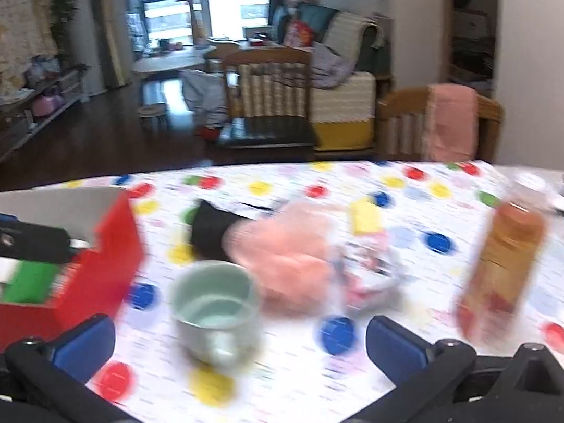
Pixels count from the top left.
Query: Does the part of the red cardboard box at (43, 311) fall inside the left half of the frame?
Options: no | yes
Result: yes
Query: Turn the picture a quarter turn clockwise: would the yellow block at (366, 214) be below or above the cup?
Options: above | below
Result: below
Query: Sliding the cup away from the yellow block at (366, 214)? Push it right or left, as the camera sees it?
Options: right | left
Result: left
